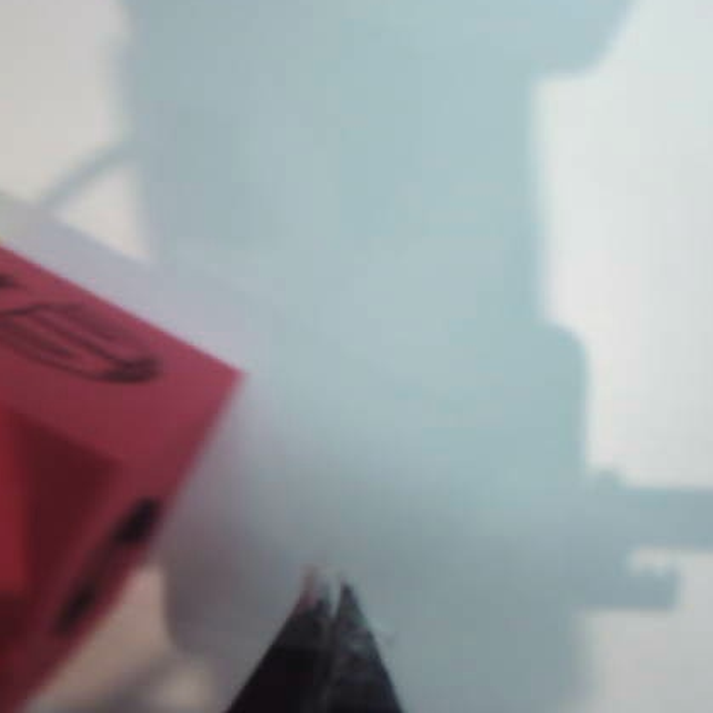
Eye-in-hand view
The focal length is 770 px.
Operator: how do i move the hand so it points straight at the red block at <29, 424>, left/right and up/down
Use centimeters.
Robot: Left: 3.4 centimeters, up: 2.3 centimeters.
Operator: In this picture, how far from the camera is the red block at <29, 424> (centimeters)?
Robot: About 9.0 centimeters.
